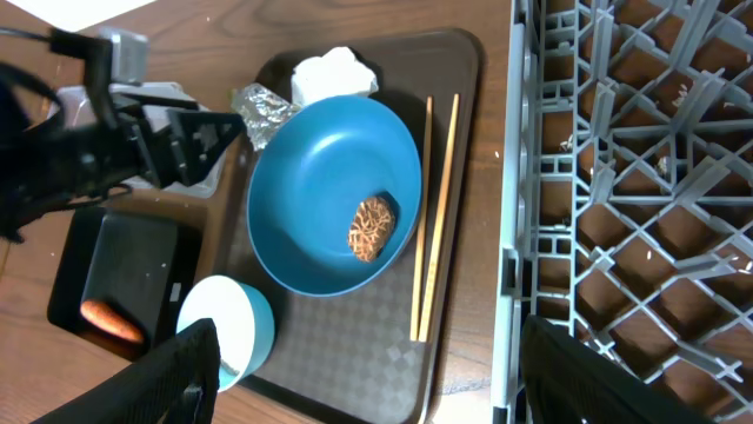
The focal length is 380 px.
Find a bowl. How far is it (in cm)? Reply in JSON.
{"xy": [338, 158], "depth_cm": 43.3}
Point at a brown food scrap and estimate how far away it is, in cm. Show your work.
Position in the image: (372, 225)
Endpoints: (359, 258), (383, 199)
Apparent size = √((383 - 359)² + (258 - 199)²) = 64 px
Actual size ≈ 6.2 cm
Depth = focal length · actual size / apparent size = 380 · 6.2 / 64 = 36.8 cm
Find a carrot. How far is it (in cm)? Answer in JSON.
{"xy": [98, 312], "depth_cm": 55.7}
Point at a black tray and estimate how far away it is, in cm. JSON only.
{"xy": [346, 370], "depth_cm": 38.1}
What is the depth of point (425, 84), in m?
0.41
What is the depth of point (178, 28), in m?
0.66
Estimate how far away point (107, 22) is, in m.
0.79
